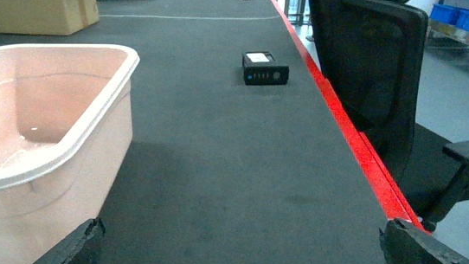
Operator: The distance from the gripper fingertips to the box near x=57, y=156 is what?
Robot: About 19.9 cm
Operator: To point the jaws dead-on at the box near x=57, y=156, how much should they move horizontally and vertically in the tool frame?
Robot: 12.4 cm to the left, 6.2 cm down
